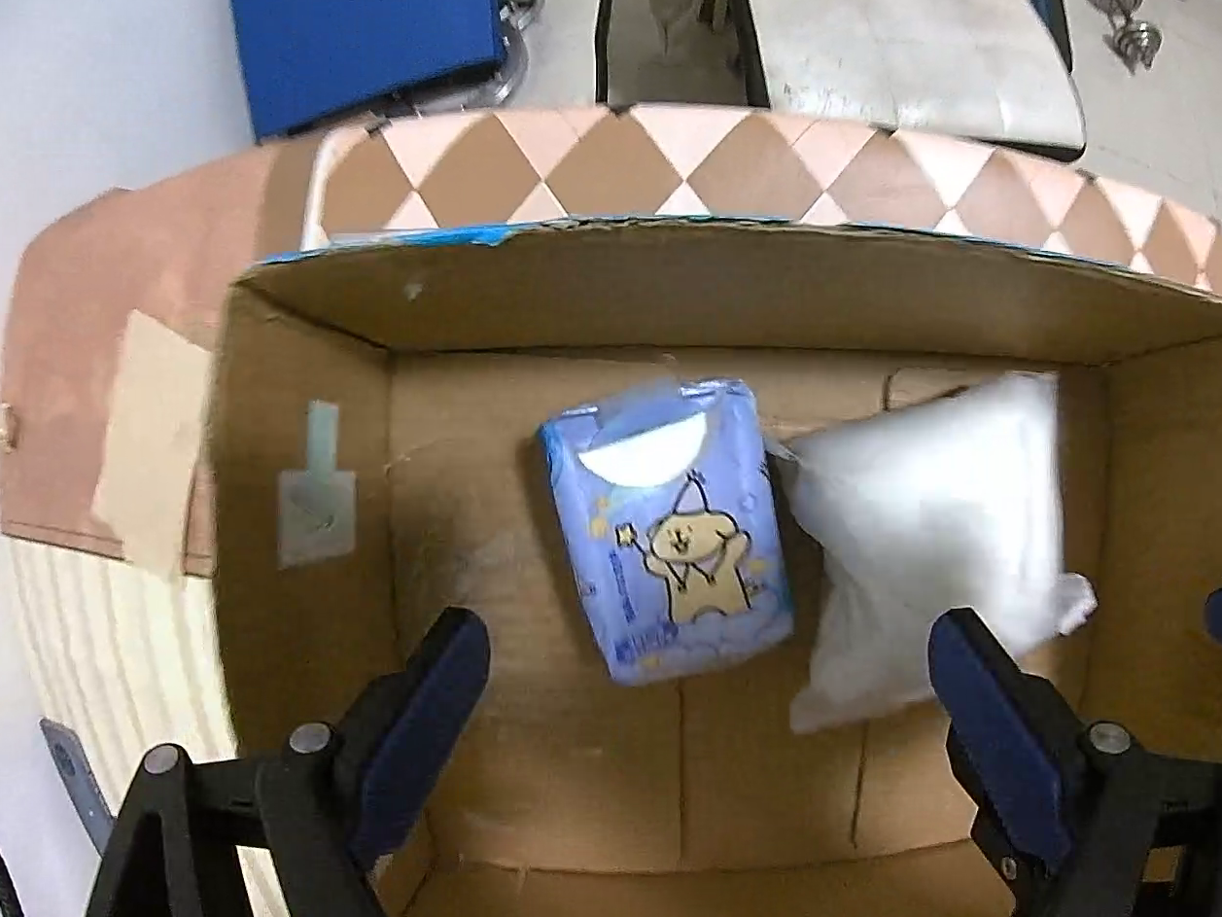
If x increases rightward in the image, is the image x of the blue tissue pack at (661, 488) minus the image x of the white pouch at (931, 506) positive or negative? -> negative
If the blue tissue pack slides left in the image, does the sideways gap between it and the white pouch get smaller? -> no
